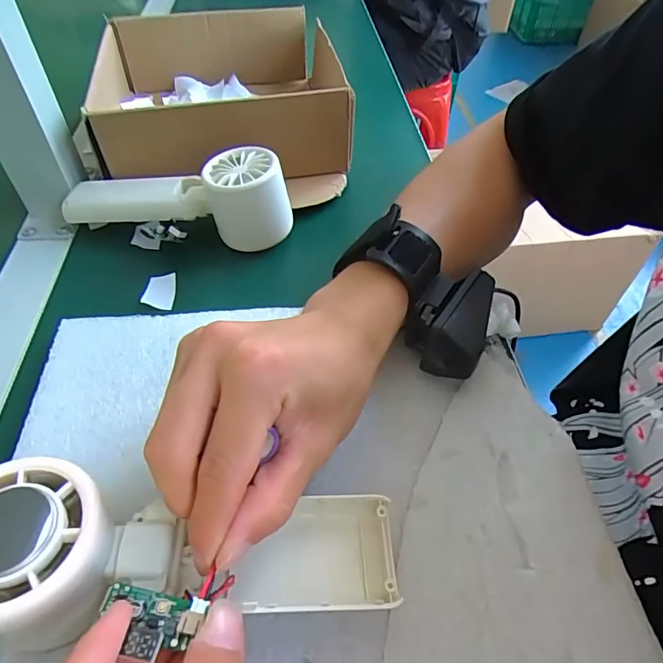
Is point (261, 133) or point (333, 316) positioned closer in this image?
point (333, 316)

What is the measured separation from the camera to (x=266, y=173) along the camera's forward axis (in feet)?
1.020

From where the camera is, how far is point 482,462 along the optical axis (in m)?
0.235

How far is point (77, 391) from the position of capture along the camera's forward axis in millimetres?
259

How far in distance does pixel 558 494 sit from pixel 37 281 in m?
0.351

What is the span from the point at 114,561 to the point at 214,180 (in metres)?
0.233

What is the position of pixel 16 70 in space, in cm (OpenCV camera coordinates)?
(-19.9, -16.5, 29.4)

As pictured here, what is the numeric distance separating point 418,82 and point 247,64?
2.588 ft

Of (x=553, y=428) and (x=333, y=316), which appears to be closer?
(x=333, y=316)

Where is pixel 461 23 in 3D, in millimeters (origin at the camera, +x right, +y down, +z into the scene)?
(313, -747, 1133)

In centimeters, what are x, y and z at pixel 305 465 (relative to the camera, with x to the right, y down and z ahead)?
(-1.0, 5.2, 18.3)

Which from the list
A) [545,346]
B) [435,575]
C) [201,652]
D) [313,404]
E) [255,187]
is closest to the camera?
[201,652]

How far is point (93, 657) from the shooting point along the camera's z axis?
0.134 metres

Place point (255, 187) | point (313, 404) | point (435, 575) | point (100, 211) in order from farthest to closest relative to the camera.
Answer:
point (100, 211), point (255, 187), point (435, 575), point (313, 404)

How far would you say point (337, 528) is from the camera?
0.203 metres

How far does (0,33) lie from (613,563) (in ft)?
1.422

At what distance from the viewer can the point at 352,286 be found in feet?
0.821

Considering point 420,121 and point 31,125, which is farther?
point 420,121

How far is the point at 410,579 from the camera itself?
0.665 feet

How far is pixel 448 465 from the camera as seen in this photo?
0.766 feet

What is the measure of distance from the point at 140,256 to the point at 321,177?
0.545 ft

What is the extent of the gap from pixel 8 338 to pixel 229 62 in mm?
406

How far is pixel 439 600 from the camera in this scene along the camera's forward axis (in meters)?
0.198
